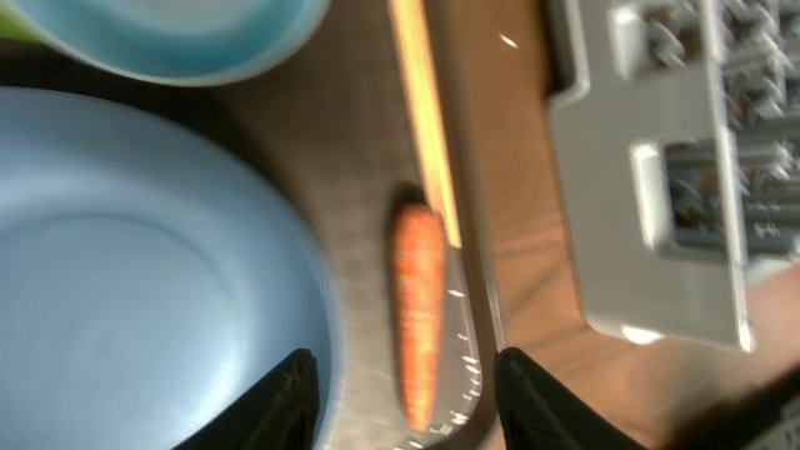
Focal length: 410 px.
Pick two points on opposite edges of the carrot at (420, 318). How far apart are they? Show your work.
Actual size ≈ 2.4 cm
Edge pixels: (398, 318), (441, 318)
Size in pixels = 441 - 398 = 43 px
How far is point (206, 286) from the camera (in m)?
0.193
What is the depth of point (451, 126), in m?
0.233
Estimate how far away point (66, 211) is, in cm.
17.1
